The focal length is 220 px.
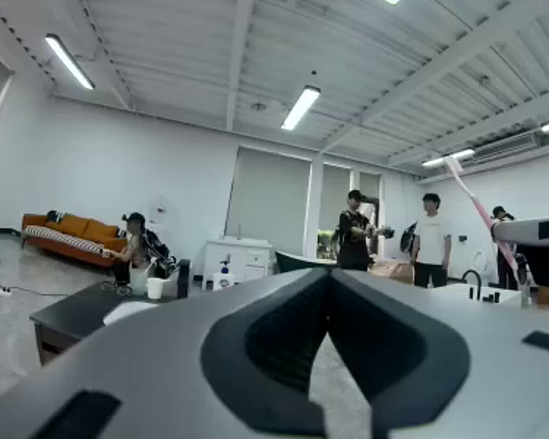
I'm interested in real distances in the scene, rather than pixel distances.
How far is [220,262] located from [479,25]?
429.8 cm

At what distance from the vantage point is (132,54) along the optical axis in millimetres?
2201

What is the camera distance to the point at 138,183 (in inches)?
146.87

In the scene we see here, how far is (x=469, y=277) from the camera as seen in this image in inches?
134.65

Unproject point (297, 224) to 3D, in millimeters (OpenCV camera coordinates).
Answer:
(460, 110, 4482)

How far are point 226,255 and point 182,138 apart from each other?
2.254 meters

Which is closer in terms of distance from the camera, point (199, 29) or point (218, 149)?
point (199, 29)

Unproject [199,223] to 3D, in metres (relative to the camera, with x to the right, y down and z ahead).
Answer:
(-1.314, 0.088, 3.993)

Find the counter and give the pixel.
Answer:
(78, 308)

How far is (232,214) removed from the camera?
417.0cm

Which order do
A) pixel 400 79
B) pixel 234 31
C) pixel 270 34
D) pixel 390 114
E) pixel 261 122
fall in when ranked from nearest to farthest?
pixel 234 31 → pixel 270 34 → pixel 400 79 → pixel 390 114 → pixel 261 122

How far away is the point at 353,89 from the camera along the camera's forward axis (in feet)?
7.640

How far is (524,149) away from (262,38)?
4.768 m

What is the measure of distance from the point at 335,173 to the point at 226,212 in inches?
96.12

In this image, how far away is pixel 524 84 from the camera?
1.220 metres

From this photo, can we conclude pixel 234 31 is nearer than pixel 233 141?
Yes

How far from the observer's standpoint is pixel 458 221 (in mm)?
4056

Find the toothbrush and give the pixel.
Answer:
(472,193)

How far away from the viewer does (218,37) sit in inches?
71.31
